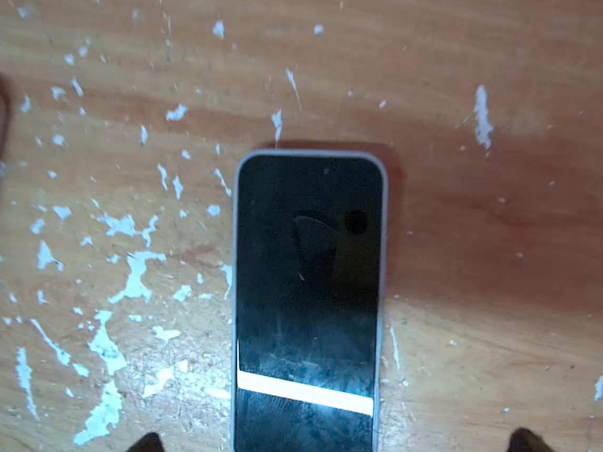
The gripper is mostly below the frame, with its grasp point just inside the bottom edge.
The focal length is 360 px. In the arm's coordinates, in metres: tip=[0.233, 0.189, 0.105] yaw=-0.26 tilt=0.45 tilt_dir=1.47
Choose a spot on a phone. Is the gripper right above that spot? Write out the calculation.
Phone: at (309, 199)
Going straight down, the gripper lands at: (347, 349)
Error right in the image ≈ -0.019 m
Error up in the image ≈ 0.070 m
Image right, in the arm's axes = (cos(yaw), sin(yaw)) = (cos(-0.26), sin(-0.26)) = (0.966, -0.257)
Image up, in the arm's axes = (-sin(yaw), cos(yaw)) = (0.257, 0.966)
Move = error right × image right + error up × image up = -0.019 × (0.966, -0.257) + 0.070 × (0.257, 0.966) = (0.000, 0.073) m
Target = tip + move = (0.233, 0.189) + (0.000, 0.073) = (0.233, 0.262) m
Distance to move = √(0.000² + 0.073²) = 0.073 m
Lined up (within 0.02 m)? 0.073 ≥ 0.02, so no
